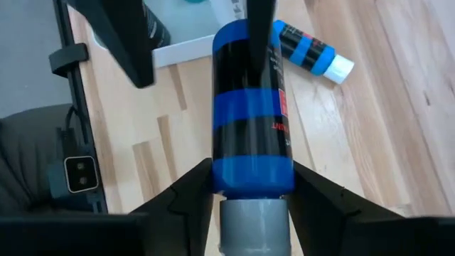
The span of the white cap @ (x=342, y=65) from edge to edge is 22mm.
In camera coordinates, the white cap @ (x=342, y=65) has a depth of 245mm.
